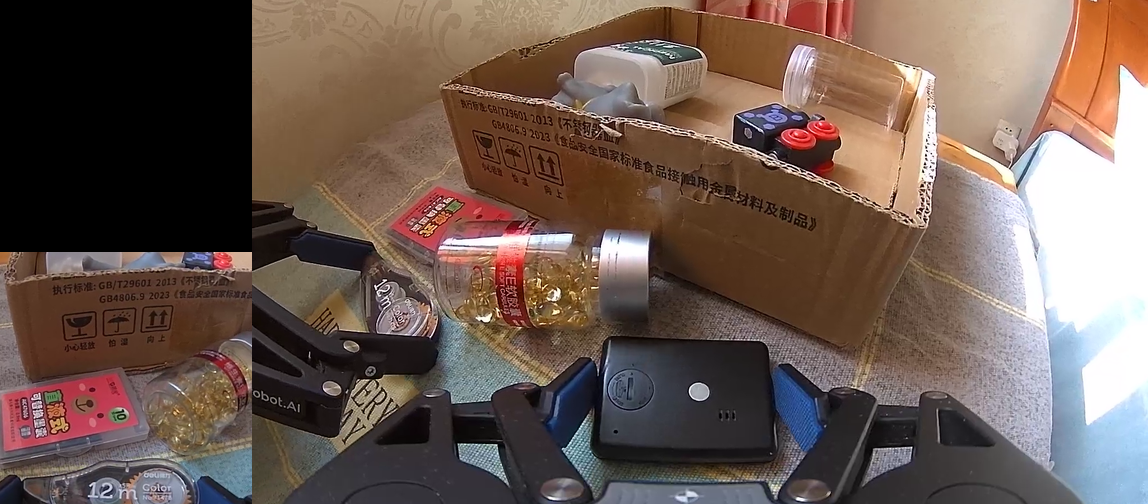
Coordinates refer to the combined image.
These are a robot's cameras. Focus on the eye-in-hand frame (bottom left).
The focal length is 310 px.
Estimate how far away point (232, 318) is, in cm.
19.6
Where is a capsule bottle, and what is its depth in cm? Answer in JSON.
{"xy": [205, 394], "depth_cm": 15.4}
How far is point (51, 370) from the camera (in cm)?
20.1
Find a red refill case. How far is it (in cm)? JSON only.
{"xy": [70, 418], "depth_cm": 17.8}
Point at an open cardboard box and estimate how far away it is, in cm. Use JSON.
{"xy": [172, 323], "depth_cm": 19.1}
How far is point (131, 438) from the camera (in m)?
0.174
